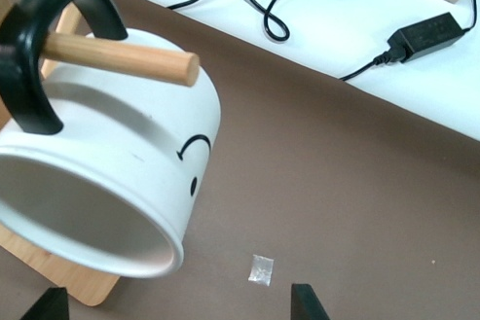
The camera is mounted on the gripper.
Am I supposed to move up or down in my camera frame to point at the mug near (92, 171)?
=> up
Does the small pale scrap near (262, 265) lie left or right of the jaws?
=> right
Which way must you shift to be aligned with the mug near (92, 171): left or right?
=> left
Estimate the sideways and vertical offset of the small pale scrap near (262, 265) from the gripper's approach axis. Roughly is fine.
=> right 7 centimetres / down 9 centimetres
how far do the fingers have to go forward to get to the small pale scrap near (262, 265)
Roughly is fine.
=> 25 centimetres
